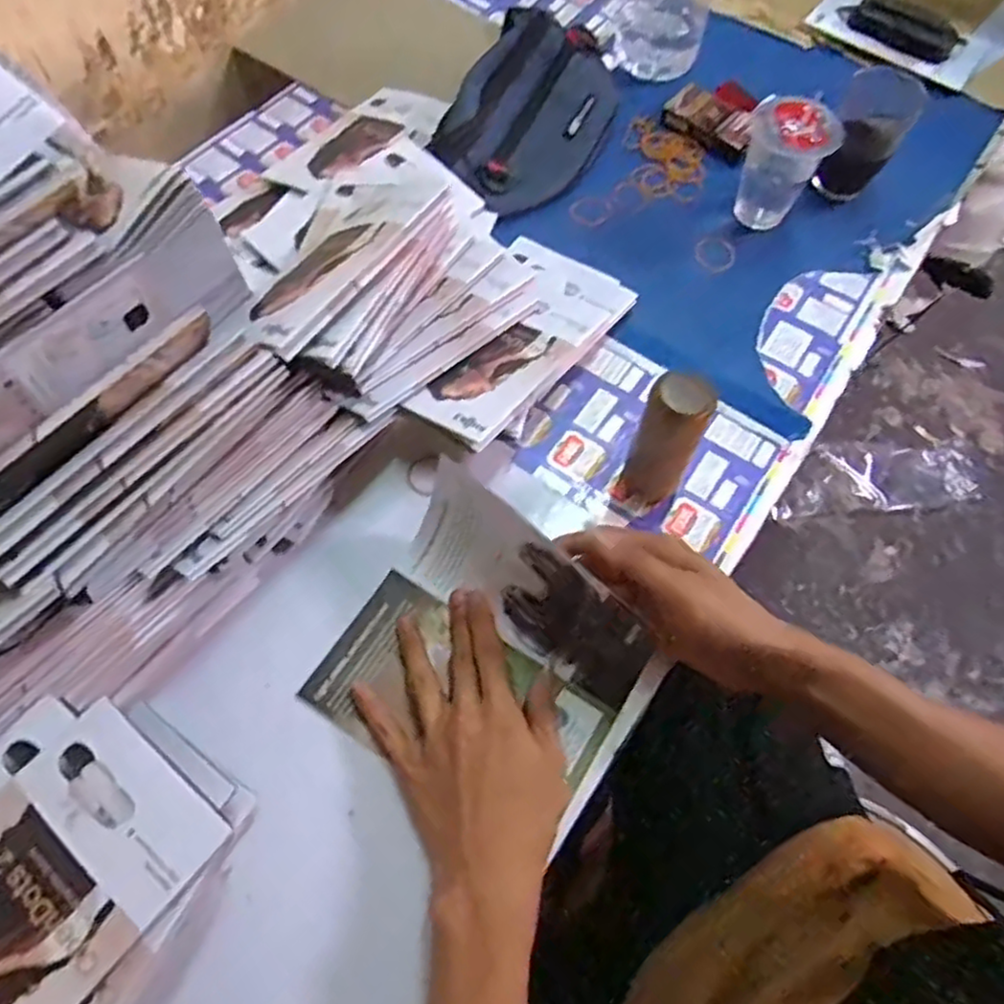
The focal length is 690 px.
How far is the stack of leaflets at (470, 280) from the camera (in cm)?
52.8
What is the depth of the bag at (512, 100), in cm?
64.2
